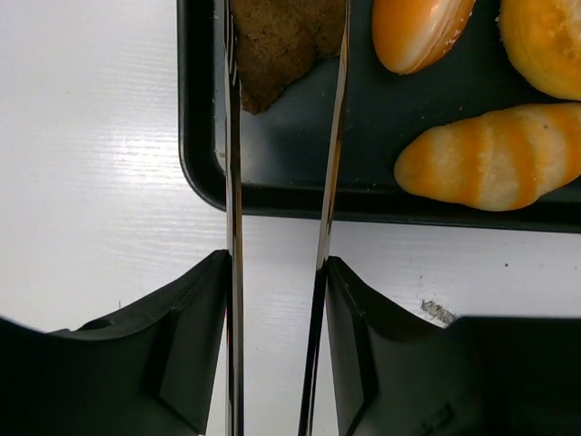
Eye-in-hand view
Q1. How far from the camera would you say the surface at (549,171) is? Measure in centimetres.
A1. around 20.3 cm

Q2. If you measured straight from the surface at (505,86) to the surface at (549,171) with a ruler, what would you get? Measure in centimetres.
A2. around 6.3 cm

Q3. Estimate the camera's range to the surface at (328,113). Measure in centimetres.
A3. around 23.2 cm

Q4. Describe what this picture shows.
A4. A gripper with two long metal tongs reaches over a dark tray of bread-like items on a white surface.

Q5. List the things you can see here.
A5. Gripper, metal tongs, dark tray, bread-like items, white table

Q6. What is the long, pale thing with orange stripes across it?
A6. It looks like a striped bread roll.

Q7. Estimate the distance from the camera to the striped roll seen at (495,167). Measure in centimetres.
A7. around 20.3 cm

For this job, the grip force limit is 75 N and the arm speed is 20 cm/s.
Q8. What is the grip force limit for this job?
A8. The grip force limit is 75 N.

